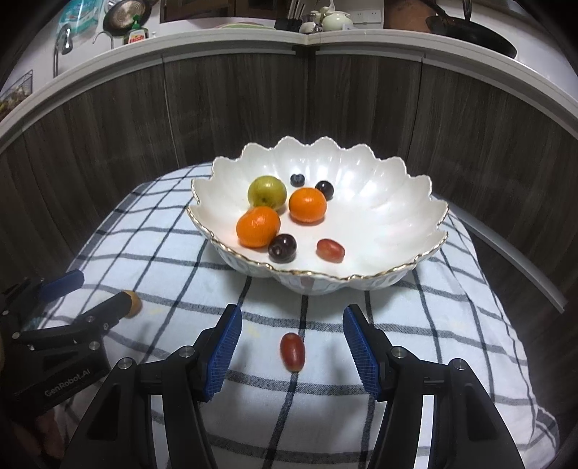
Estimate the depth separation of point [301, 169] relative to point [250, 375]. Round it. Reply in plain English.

Along the optical axis, point [301, 169] is offset behind point [250, 375] by 19 centimetres.

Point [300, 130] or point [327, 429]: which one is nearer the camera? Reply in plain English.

Between point [300, 130] and point [327, 429], the one closer to the camera is point [327, 429].

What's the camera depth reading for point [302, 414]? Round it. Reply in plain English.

The camera sees point [302, 414] at a depth of 12 centimetres.

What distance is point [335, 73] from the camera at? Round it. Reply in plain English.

The z-distance from the camera to point [335, 73] is 49 centimetres.

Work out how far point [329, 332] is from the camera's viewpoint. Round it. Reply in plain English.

From the viewpoint of this photo, point [329, 332] is 17 centimetres away.

